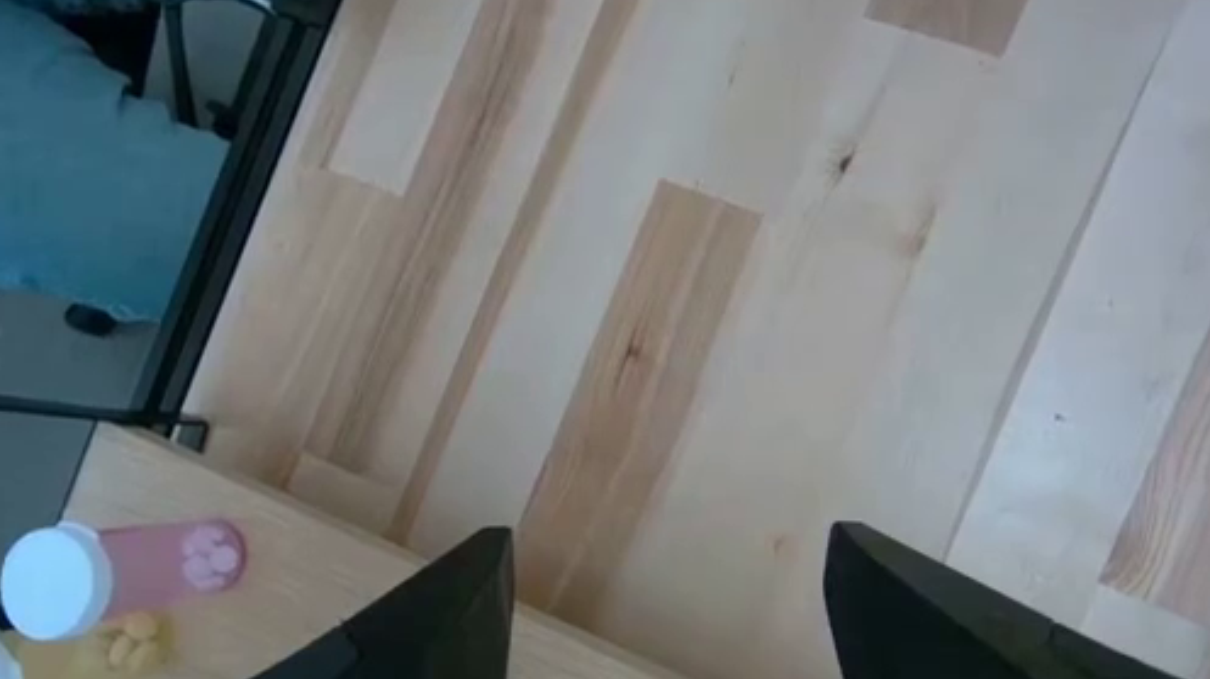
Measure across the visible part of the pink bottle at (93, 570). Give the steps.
Real size ≈ 6.3 cm
Endpoints: (3, 599), (231, 527)
Apparent size = sqrt((231 - 3)^2 + (599 - 527)^2) = 239 px
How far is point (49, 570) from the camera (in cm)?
18.9
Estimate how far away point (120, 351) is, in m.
1.182
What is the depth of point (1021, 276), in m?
0.251
